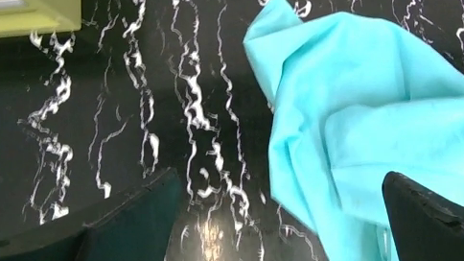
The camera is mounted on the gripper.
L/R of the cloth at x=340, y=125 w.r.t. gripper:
Right.
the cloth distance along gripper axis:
15.6 cm.
